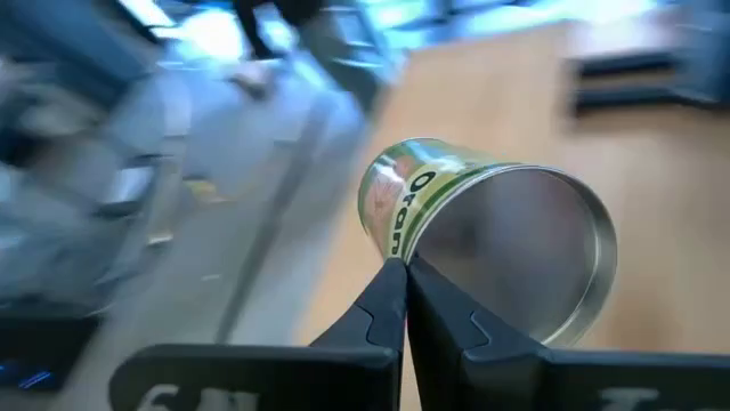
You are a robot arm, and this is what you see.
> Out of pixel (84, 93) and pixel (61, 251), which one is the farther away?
pixel (84, 93)
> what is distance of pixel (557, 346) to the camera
0.13 metres
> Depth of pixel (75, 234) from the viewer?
2.56 metres
